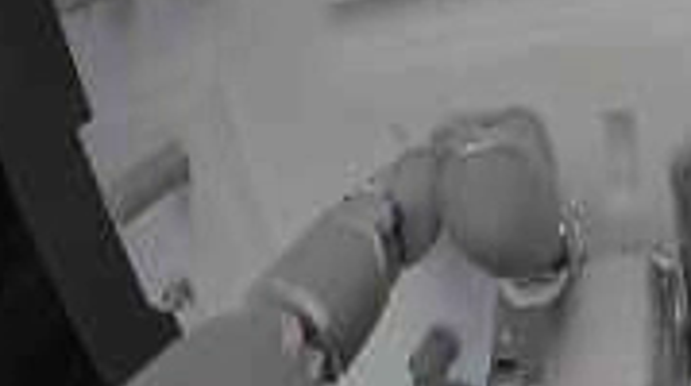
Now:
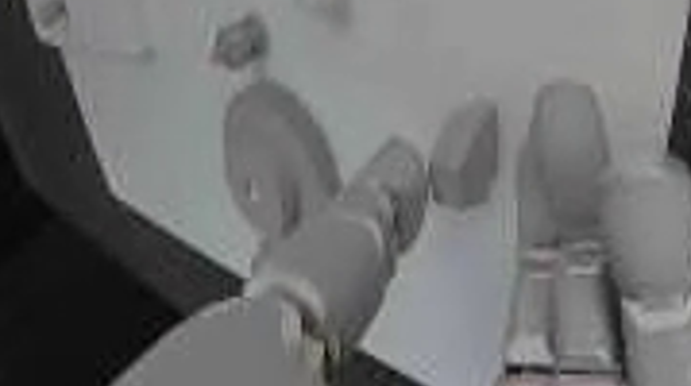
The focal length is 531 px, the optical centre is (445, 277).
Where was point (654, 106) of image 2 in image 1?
out of view
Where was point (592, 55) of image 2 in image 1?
out of view
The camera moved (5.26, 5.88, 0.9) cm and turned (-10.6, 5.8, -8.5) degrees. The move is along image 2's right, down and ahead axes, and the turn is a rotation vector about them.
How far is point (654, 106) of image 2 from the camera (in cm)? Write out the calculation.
Same point in image 1: out of view, so can't triangulate
Depth by eye ≈ 13.0 cm
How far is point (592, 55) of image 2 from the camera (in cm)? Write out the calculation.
Same point in image 1: out of view, so can't triangulate
Depth by eye ≈ 13.2 cm
